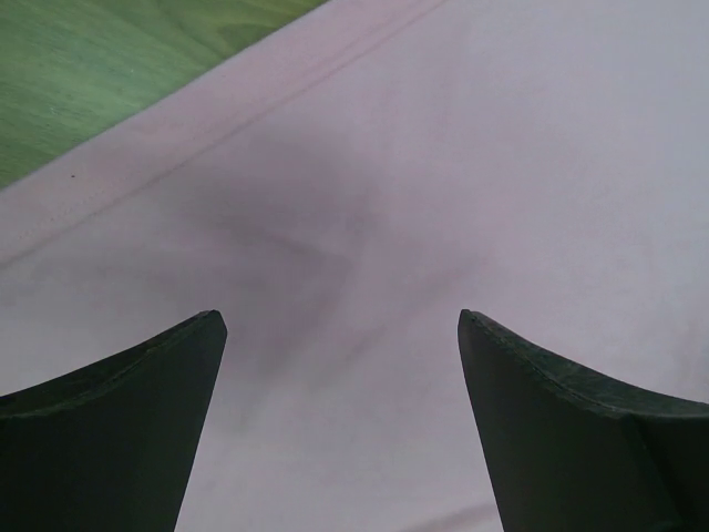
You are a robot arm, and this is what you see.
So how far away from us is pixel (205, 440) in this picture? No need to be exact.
Roughly 20 cm from the viewpoint.
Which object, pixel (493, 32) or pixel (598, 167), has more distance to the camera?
Pixel (598, 167) is further.
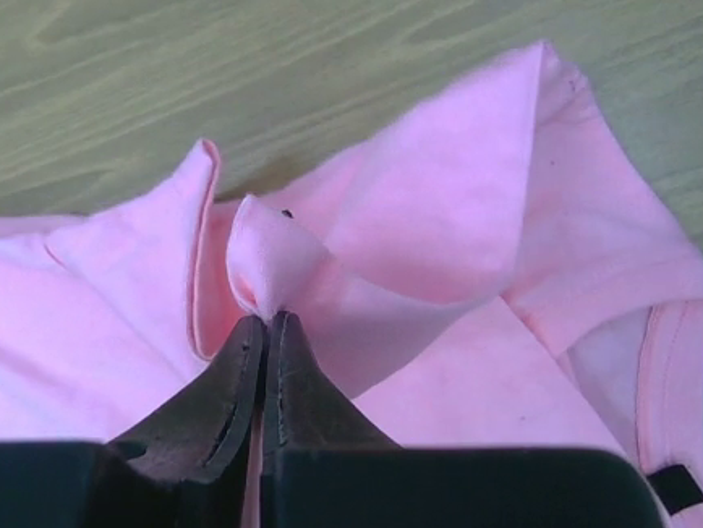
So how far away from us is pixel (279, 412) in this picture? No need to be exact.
Roughly 9 cm from the viewpoint.
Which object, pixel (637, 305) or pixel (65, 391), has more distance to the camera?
Pixel (65, 391) is further.
